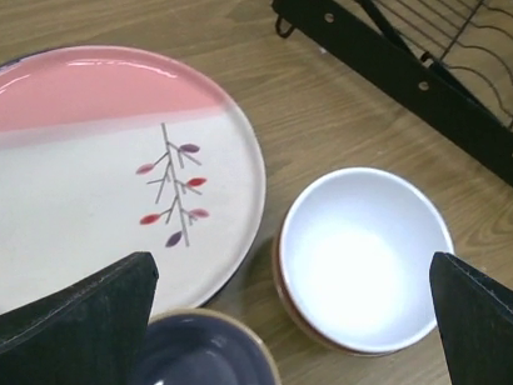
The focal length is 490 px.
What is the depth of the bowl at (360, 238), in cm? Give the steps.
Actual size ~ 11.8 cm
Edges: (341, 347), (382, 170)
Size in the image = sqrt((382 - 341)**2 + (347 - 170)**2) = 182 px
Depth = focal length * actual size / size in the image = 490 * 11.8 / 182 = 31.8 cm
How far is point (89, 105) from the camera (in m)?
0.336
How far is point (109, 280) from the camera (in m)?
0.119
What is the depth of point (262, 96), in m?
0.421
